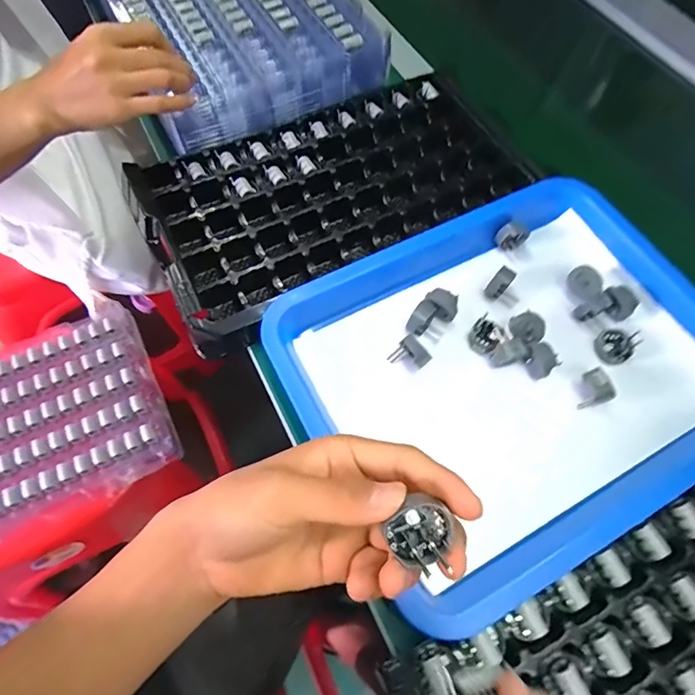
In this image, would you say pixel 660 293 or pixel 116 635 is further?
pixel 660 293

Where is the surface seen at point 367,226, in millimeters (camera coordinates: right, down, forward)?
(18, -108, 403)

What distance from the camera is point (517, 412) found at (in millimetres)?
365

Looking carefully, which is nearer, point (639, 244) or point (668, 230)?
point (639, 244)

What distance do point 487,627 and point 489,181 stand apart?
0.370m

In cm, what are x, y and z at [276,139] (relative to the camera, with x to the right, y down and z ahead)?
(-7.1, -20.5, 44.7)

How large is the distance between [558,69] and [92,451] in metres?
1.323

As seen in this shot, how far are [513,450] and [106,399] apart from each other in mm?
482

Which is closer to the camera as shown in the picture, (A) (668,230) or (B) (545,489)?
(B) (545,489)

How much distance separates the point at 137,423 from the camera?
21.93 inches

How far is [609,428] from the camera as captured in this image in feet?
1.152

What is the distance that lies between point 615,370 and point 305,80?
392 millimetres

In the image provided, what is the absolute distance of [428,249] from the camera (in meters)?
0.397

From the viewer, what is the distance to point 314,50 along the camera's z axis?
1.499 ft

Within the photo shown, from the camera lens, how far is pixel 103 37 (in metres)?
0.353

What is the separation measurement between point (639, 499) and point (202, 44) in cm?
55.4

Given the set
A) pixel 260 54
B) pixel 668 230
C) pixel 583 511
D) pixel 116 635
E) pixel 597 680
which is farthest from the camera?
pixel 668 230

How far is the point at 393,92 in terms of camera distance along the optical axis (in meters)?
0.481

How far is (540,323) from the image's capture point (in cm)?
36.3

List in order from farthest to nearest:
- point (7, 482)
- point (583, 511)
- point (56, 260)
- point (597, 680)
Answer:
point (56, 260) > point (7, 482) > point (583, 511) > point (597, 680)

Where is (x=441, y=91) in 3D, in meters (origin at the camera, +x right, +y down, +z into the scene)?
(0.101, -0.276, 0.486)

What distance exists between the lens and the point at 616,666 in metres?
0.266

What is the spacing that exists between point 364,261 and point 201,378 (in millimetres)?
739
